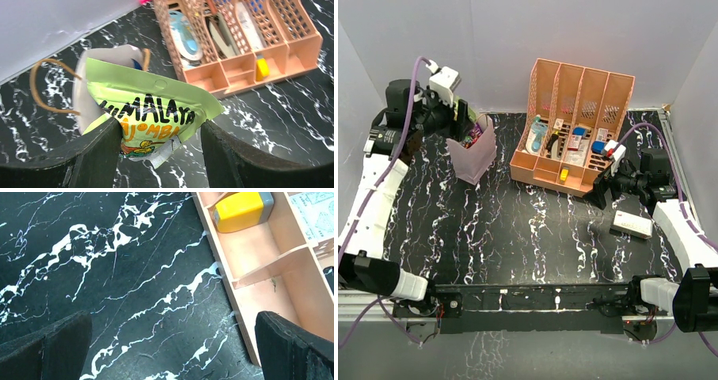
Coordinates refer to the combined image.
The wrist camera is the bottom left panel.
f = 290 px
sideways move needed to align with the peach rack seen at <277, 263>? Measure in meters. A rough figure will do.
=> 0.08 m right
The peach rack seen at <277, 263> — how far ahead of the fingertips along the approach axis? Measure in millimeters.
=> 87 mm
